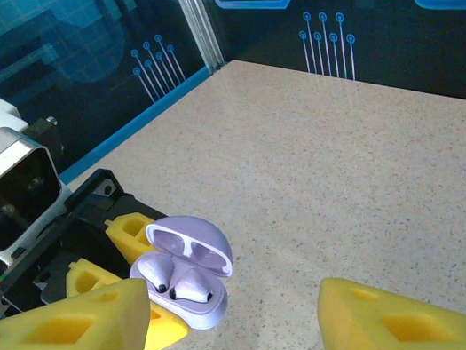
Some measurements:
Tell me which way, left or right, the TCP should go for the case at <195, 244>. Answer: Left
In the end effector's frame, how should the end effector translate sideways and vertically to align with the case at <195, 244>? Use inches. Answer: Left 0.7 in / down 1.3 in
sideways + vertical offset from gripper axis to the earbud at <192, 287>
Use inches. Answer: Left 0.7 in / down 1.6 in
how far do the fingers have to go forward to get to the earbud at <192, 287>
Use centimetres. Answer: 4.4 cm
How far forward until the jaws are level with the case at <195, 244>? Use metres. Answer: 0.061 m
